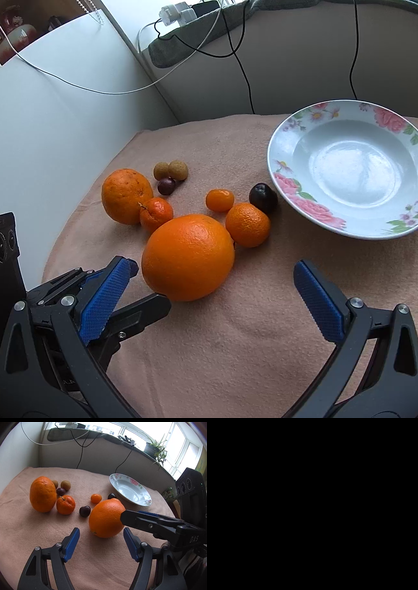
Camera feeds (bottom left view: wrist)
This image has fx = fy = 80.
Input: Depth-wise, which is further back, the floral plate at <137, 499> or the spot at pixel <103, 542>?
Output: the floral plate at <137, 499>
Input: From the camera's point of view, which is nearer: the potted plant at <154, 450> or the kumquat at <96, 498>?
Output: the kumquat
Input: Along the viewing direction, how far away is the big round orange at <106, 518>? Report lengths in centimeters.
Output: approx. 11.4 centimeters
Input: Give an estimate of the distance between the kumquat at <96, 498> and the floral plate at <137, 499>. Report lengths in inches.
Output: approx. 6.5 inches
